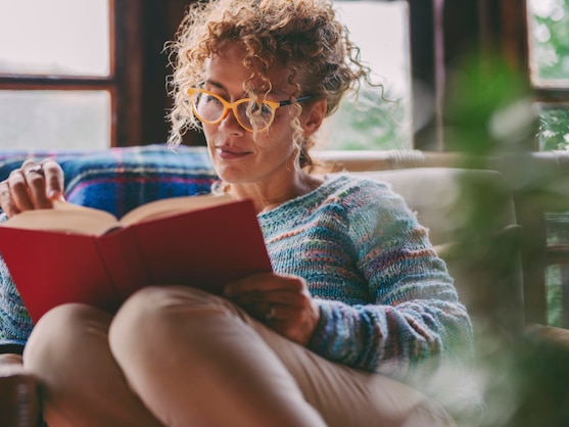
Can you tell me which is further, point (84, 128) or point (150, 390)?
point (84, 128)

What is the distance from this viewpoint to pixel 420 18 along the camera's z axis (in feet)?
7.49

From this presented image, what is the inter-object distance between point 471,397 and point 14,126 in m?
1.52

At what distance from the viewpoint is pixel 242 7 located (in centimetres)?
135

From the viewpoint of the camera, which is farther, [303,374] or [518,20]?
[518,20]

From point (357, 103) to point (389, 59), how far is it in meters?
0.78

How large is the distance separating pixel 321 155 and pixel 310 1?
16.8 inches

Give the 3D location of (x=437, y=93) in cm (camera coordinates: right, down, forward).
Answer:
(50, -39, 226)

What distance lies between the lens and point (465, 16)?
223 centimetres

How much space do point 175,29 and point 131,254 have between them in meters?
1.32

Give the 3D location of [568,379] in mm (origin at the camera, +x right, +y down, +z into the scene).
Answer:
(129, 76, 317)

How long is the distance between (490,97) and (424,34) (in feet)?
6.85

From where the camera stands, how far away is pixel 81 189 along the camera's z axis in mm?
1536

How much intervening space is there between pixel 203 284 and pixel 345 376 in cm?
23

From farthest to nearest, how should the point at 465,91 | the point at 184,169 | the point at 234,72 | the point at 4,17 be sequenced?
the point at 4,17, the point at 184,169, the point at 234,72, the point at 465,91

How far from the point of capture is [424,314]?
1077 mm

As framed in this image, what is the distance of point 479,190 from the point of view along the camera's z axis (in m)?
0.35

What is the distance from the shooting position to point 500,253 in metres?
0.37

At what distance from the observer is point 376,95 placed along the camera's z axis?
1982 mm

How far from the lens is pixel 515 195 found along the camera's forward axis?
0.35 meters

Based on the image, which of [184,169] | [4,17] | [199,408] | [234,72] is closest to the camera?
[199,408]

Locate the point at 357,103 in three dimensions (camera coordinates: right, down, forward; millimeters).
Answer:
(162, -246, 1555)

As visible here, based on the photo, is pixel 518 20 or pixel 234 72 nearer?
pixel 234 72
